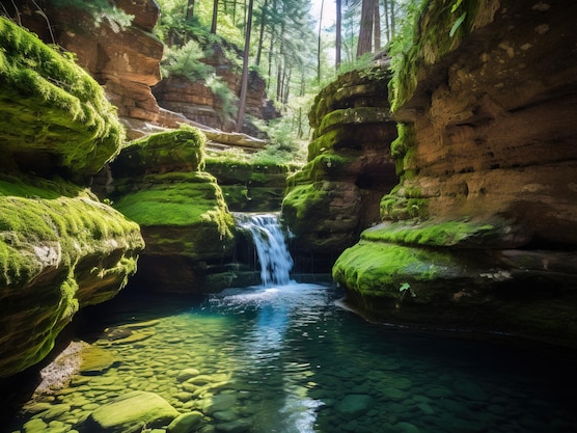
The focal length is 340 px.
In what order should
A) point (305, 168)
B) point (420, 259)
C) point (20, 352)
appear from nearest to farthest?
point (20, 352) < point (420, 259) < point (305, 168)

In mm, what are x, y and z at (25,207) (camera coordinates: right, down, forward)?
(-2674, -96, 3341)

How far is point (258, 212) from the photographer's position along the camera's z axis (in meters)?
15.2

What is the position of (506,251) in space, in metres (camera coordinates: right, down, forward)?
(3.42, 0.55, 5.39)

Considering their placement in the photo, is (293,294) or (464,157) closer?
(464,157)

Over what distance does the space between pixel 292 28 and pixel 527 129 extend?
33810mm

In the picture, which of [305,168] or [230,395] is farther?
[305,168]

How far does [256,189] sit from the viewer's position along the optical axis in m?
16.5

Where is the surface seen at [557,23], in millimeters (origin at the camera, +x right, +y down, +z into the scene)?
(3101, -2228, 3988)

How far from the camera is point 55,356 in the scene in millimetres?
4660

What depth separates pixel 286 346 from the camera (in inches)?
226

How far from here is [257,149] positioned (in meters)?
23.0

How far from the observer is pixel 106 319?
22.6 ft

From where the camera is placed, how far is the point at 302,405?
384cm

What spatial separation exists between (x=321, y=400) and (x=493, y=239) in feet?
12.3

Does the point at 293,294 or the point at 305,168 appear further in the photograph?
the point at 305,168

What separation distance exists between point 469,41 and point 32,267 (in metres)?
5.79

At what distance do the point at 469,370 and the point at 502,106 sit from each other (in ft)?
13.2

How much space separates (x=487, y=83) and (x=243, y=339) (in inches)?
229

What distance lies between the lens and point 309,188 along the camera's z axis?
12711 mm

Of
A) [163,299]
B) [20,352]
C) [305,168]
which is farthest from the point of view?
[305,168]

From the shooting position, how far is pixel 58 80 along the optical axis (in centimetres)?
426

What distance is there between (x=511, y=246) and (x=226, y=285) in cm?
746
